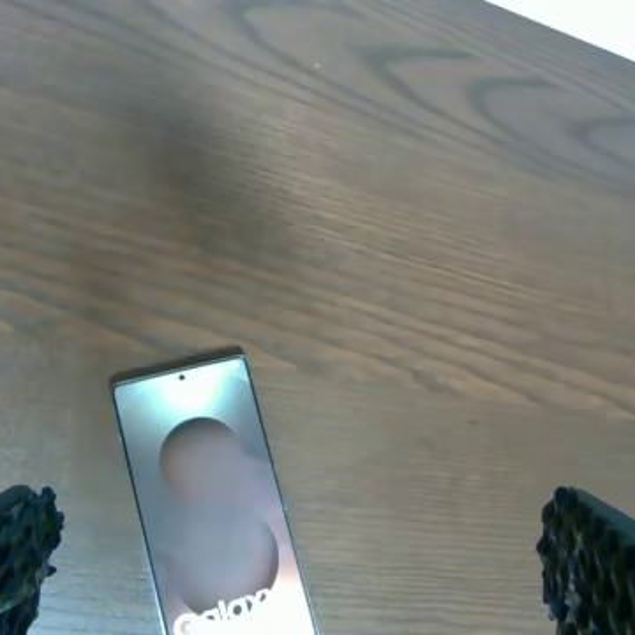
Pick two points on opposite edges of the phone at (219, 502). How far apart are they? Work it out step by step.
Physical size ~ 7.4 cm
Edges: (141, 521), (277, 489)
Size in pixels = sqrt((277 - 141)**2 + (521 - 489)**2) = 140 px
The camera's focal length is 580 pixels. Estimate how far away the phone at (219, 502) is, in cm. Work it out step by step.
Depth = focal length * physical size / size in pixels = 580 * 7.4 / 140 = 30.7 cm
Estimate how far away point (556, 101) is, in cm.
50.0
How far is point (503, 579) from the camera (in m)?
0.366
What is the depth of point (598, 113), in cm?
51.7
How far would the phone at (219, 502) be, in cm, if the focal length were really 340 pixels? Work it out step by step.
Depth = focal length * physical size / size in pixels = 340 * 7.4 / 140 = 18.0 cm
